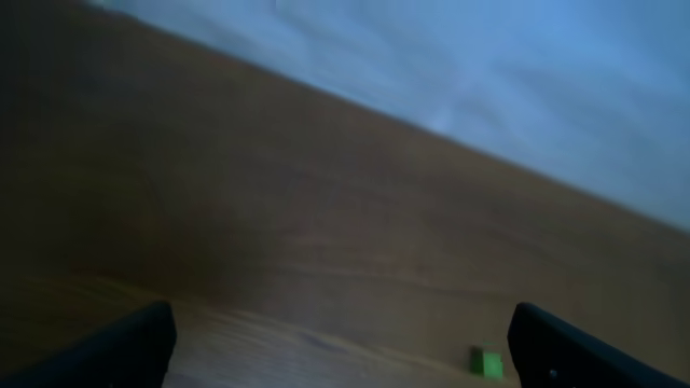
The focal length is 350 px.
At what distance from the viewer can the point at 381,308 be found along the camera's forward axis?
17.46 inches

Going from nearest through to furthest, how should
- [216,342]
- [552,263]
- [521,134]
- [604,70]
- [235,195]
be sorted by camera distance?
[216,342] < [235,195] < [604,70] < [552,263] < [521,134]

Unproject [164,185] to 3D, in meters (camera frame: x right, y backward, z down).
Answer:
(-0.215, -0.434, -0.011)

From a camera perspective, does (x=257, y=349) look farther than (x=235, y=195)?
No

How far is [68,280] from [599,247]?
80.2cm

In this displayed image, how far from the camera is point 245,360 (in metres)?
0.368

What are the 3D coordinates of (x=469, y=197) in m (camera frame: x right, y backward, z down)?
(0.223, -0.587, 0.005)

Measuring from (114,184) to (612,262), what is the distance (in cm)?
79.9

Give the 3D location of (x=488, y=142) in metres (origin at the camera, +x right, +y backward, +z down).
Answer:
(0.279, -0.642, -0.096)

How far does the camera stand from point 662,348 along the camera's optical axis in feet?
1.827

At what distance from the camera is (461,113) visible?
1.963 feet

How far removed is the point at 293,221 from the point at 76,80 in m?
0.348

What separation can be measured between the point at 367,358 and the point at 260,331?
0.128 metres

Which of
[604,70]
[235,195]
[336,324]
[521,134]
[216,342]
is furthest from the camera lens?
[521,134]

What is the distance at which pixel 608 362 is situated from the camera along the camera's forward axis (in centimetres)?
6.3

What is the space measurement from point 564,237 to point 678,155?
0.228 m

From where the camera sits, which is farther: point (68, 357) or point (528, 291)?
point (528, 291)

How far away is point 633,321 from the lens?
56.5cm

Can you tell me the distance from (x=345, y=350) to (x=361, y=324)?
37 millimetres

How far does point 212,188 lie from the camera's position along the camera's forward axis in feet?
1.482

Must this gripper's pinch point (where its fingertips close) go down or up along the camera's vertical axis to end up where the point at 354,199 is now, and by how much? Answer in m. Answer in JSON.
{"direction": "up", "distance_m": 0.028}

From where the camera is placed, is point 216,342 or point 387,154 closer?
point 216,342

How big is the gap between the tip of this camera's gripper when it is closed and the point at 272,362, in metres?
0.322

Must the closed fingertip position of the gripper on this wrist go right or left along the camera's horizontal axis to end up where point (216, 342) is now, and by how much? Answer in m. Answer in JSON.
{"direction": "left", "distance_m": 0.128}

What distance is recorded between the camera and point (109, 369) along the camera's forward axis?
7.4 centimetres

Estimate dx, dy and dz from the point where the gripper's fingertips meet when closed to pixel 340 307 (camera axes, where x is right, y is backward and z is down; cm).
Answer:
(0.3, -33.1, 10.2)

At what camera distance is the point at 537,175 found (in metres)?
0.673
